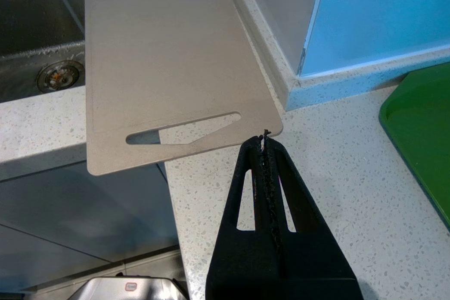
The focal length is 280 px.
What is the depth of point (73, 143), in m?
0.353
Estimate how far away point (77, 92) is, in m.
0.390
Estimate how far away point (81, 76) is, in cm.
69.0
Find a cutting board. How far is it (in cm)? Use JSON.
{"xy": [174, 73], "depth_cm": 40.1}
